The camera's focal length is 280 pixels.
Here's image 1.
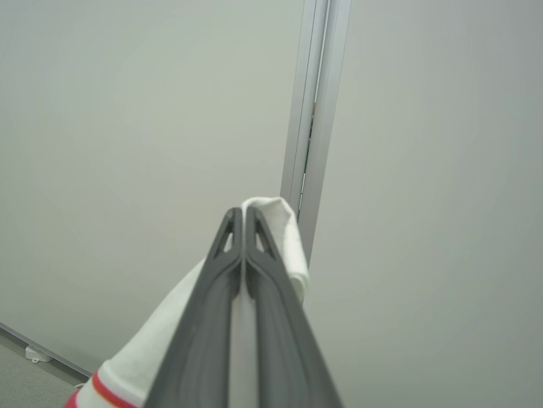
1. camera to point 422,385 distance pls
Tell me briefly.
Around 0.497 m.
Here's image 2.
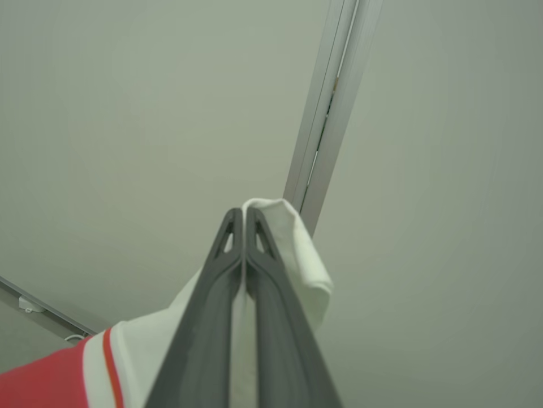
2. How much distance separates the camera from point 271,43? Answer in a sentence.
It's about 0.462 m away.
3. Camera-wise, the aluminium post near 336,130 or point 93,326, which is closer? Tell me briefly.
the aluminium post near 336,130
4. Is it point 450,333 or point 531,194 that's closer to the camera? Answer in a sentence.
The nearer one is point 531,194.
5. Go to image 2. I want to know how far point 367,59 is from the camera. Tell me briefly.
Approximately 0.442 m.
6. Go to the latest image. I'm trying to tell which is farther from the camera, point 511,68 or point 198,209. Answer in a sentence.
I'd go with point 198,209.
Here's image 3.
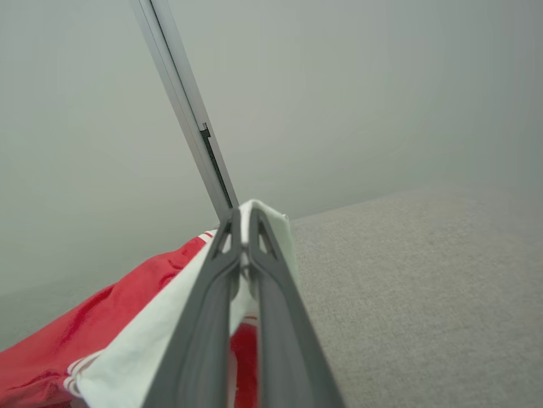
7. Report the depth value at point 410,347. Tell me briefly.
Roughly 0.209 m from the viewpoint.
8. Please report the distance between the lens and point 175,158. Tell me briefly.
0.648 m or so.
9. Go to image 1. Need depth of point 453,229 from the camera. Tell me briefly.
About 0.460 m from the camera.
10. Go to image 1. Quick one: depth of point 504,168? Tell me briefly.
0.433 m from the camera.
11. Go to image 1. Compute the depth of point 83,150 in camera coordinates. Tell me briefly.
0.619 m, roughly.
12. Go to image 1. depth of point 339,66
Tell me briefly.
Close to 0.480 m.
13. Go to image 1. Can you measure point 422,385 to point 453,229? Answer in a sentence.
That's roughly 0.279 m.
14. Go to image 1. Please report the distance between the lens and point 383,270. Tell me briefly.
About 0.497 m from the camera.
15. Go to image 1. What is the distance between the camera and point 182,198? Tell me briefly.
Around 0.576 m.
